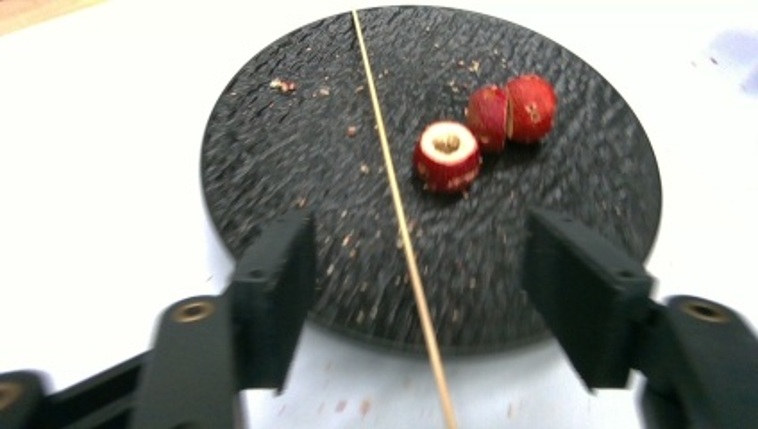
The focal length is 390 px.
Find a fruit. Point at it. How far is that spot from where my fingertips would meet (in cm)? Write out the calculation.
Where the fingertips would meet: at (412, 240), depth ≈ 11.4 cm
Fruit: at (446, 152), depth ≈ 17.3 cm
Forward = object depth − fingertip depth = 17.3 − 11.4 = 5.9 cm
Right of the fingertips ≈ 2.0 cm
Down from the fingertips ≈ -3.5 cm
Straight-line distance = √(forward² + right² + down²) = √(5.9² + 2.0² + (-3.5)²) = 7.1 cm
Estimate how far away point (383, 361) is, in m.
0.148
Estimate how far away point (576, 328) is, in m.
0.081
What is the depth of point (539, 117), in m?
0.177
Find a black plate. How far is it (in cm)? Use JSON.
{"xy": [285, 163], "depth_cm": 17.8}
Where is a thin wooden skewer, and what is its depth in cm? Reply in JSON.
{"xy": [433, 349], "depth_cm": 12.9}
